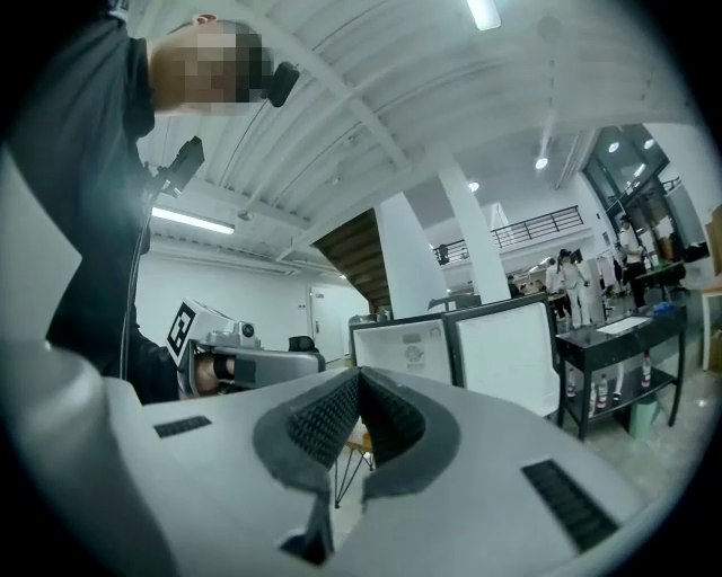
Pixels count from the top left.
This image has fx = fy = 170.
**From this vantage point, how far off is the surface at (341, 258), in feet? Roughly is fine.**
The camera is 11 ft from the surface at (341, 258).

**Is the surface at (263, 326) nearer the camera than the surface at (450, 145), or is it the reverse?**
The surface at (450, 145), it seems.

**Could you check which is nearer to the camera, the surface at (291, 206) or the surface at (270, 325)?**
The surface at (291, 206), it seems.

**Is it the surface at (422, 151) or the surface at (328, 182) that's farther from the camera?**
I think the surface at (328, 182).

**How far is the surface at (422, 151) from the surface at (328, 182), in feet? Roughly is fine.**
It's about 4 ft.

